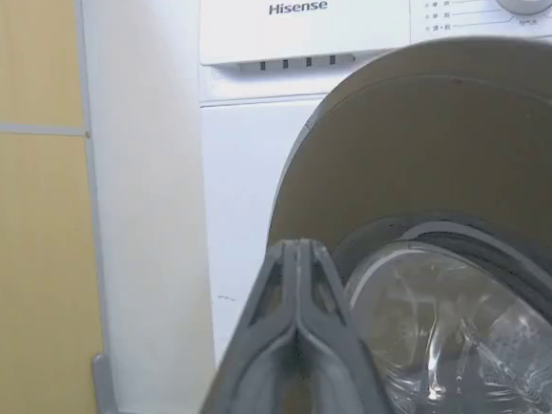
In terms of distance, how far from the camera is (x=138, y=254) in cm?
110.2

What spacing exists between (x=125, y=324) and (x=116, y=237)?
0.216 m

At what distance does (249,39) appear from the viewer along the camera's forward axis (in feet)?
1.493

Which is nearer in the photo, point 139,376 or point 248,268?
point 248,268

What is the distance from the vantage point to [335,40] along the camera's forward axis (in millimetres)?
433

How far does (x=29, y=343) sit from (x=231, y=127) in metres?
0.736

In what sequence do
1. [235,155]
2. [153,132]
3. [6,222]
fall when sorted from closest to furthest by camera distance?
[235,155] → [6,222] → [153,132]

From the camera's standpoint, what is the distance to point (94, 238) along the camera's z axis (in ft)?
3.628

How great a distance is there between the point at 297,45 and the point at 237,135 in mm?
103

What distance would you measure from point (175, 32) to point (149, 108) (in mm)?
169

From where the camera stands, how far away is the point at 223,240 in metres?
0.470

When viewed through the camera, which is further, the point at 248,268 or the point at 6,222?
the point at 6,222

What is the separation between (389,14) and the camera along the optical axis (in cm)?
42.0

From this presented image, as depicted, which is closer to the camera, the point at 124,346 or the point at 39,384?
the point at 39,384

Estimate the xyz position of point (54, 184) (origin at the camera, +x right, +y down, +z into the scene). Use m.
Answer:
(-0.461, -0.045, 1.002)

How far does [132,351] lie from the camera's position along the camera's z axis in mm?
1142

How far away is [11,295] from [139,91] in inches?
19.22

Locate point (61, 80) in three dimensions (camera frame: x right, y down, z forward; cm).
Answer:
(-44.7, -26.3, 100.7)

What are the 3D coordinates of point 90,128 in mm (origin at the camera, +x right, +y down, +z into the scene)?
(-422, -177, 1092)

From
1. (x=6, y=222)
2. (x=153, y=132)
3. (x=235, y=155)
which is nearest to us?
(x=235, y=155)

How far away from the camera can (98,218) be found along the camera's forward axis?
1.118 m

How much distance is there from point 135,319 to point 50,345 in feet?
0.653

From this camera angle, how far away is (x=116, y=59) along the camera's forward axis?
3.451 ft
